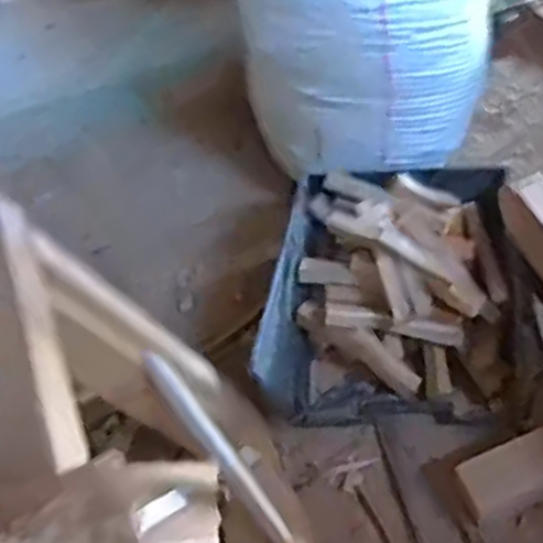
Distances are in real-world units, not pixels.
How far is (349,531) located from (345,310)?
0.327m

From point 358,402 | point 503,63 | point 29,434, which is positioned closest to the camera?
point 29,434

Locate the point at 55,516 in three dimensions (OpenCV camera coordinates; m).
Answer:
(-0.102, 0.118, 0.415)

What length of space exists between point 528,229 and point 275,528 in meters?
0.556

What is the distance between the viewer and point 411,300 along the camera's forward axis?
4.140 ft

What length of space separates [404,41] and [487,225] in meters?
0.337

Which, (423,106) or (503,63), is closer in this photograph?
(423,106)

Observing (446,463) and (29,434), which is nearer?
(29,434)

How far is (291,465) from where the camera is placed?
4.267 ft

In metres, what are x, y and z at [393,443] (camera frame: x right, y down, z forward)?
(0.196, 0.274, 1.294)

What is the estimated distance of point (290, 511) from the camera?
3.887ft

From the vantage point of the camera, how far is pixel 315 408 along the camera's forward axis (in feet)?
4.337

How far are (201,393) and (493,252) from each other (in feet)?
1.752

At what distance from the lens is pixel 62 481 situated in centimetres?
43.1

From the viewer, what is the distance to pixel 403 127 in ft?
4.682

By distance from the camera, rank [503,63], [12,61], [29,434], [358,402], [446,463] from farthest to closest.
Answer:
[12,61], [503,63], [358,402], [446,463], [29,434]

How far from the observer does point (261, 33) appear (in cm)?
136.8

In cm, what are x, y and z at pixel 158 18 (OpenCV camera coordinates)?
(-27.2, -61.8, 202.3)

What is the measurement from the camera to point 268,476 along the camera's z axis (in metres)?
1.202

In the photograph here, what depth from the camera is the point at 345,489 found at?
4.023 feet

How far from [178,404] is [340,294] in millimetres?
358

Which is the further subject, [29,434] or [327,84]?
[327,84]

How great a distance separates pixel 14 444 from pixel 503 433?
0.794 meters
